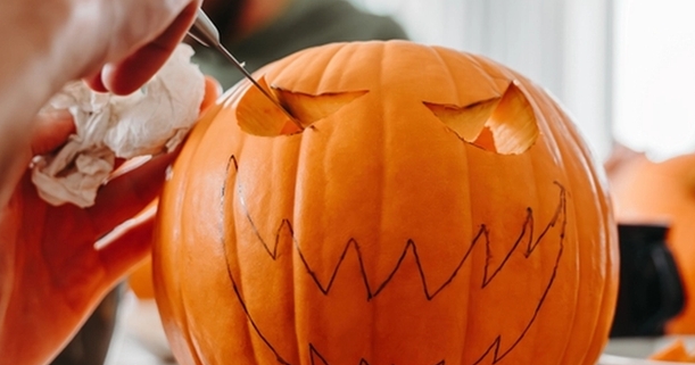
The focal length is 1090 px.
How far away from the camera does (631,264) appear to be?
102cm

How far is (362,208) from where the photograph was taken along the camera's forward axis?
0.63m

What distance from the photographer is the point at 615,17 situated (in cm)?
559

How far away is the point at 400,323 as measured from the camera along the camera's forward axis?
2.04 feet

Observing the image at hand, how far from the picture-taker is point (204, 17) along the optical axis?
72cm

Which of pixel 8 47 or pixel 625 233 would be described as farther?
pixel 625 233

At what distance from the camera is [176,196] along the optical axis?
71 cm

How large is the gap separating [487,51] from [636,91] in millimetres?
954

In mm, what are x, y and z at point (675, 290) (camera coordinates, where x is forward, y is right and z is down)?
(1023, 317, 104)

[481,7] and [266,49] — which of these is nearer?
[266,49]

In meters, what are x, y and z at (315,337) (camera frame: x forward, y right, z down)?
(0.63, -0.02, 0.09)

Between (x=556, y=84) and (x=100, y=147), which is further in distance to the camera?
(x=556, y=84)

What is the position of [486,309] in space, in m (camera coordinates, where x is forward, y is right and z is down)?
(0.63, 0.08, 0.07)

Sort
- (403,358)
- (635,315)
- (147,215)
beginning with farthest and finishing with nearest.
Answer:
(635,315)
(147,215)
(403,358)

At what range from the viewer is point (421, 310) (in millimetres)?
623

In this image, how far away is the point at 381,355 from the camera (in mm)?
626

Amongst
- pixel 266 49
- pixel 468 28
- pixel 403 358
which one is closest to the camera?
pixel 403 358

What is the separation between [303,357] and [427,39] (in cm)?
423

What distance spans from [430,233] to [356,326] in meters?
0.07

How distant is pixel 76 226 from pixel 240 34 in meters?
1.59

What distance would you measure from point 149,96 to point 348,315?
226 mm

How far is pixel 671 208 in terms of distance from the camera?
4.20 ft

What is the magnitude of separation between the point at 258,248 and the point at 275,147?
6 cm
